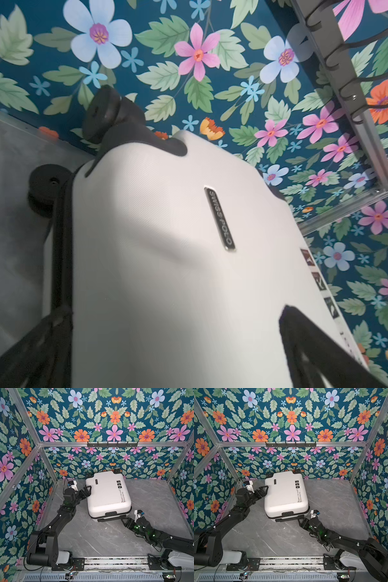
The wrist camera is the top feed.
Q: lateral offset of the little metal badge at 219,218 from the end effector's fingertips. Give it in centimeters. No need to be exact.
Estimate: 4 centimeters right.

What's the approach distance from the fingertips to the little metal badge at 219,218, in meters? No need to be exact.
I'd say 0.11 meters.

